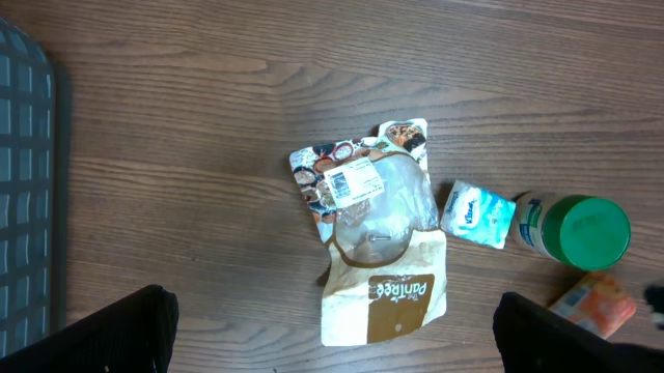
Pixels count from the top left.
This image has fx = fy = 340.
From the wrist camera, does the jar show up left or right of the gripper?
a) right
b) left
a
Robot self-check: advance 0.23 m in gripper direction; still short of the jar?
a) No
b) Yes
a
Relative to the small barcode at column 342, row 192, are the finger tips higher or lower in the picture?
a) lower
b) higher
a
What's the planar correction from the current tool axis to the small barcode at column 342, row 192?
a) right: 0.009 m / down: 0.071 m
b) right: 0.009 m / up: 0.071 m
a
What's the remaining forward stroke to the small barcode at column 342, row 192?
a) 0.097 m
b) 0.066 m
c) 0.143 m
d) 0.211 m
d
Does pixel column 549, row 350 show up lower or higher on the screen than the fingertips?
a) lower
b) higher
a
